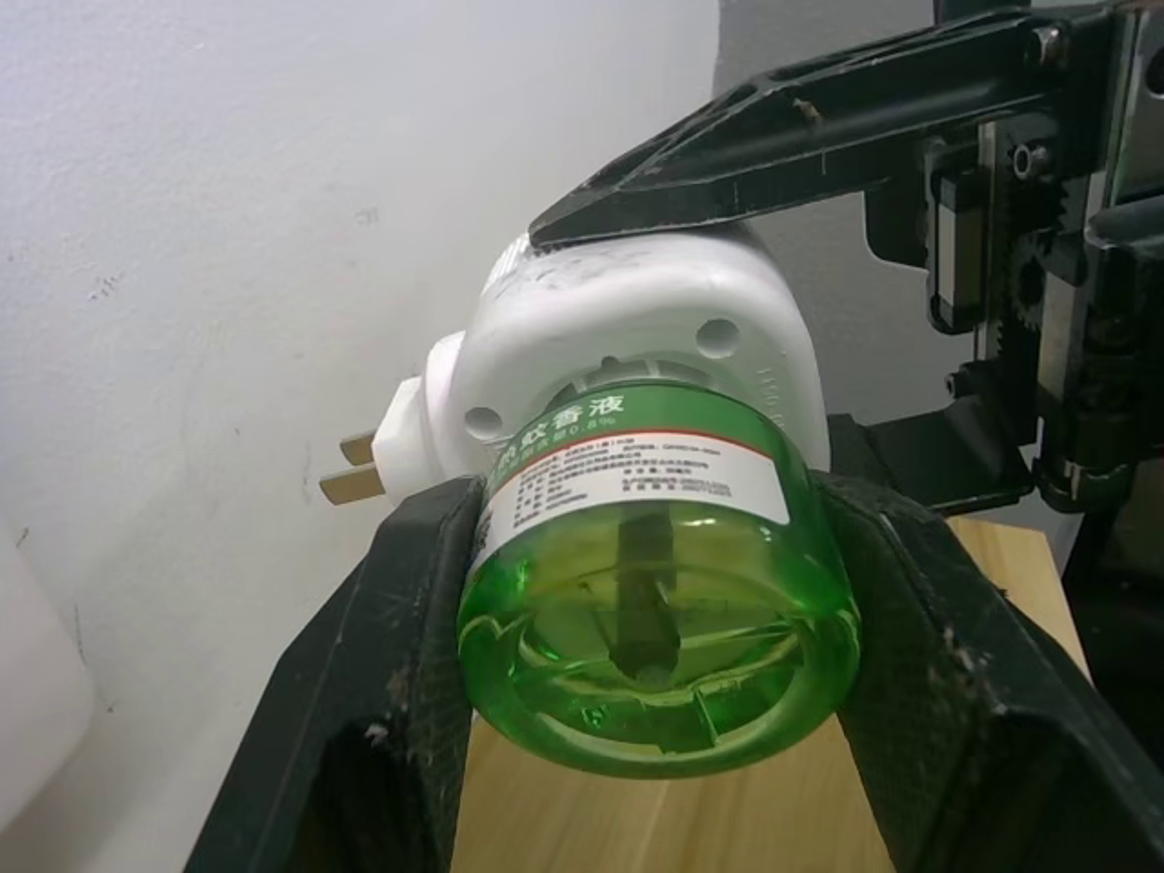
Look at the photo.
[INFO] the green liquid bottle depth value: 7.1 centimetres
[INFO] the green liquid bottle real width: 3.8 centimetres
